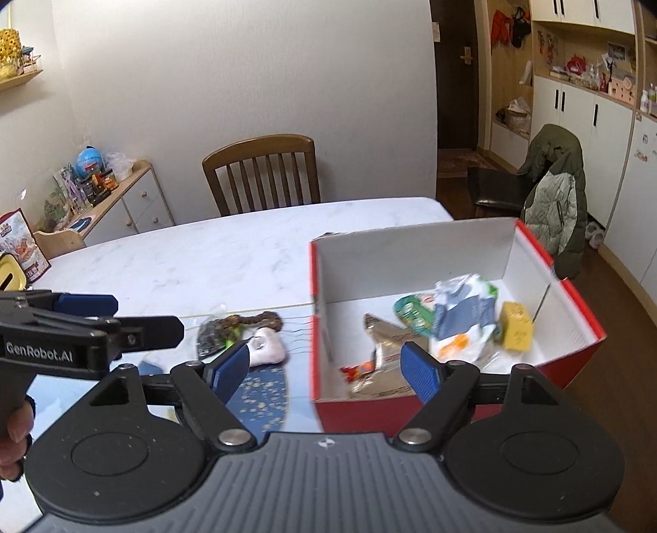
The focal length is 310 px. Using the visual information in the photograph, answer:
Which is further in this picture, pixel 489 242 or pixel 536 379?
pixel 489 242

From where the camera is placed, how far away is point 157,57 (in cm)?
87.3

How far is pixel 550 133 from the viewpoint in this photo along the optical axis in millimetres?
1048

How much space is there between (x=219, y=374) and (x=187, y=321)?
39.2cm

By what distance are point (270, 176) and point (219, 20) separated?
0.707m

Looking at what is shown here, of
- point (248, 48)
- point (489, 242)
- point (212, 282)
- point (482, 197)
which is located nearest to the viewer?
point (489, 242)

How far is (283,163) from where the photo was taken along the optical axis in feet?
3.797

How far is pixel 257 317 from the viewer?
41.1 cm

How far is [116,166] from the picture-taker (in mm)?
1028

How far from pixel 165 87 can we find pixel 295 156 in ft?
2.112

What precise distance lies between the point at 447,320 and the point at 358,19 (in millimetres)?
1167

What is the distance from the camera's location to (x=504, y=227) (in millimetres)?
356

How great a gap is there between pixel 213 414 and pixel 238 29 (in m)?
1.289

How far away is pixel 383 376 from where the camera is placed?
28.3 cm

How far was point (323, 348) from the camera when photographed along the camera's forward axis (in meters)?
0.291

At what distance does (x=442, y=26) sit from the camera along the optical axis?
1.935 metres

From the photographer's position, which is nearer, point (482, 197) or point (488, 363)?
point (488, 363)

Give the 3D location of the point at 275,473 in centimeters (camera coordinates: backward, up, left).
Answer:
(-4.6, -3.5, 0.9)

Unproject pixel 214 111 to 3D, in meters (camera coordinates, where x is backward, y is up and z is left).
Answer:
(-1.073, 0.666, 0.454)

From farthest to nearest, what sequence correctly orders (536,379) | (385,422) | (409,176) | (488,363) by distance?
(409,176) → (488,363) → (385,422) → (536,379)

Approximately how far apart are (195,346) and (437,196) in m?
2.156

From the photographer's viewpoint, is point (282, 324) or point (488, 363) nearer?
point (488, 363)

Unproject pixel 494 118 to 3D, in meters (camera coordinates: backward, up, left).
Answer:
(-2.348, 1.498, -1.628)
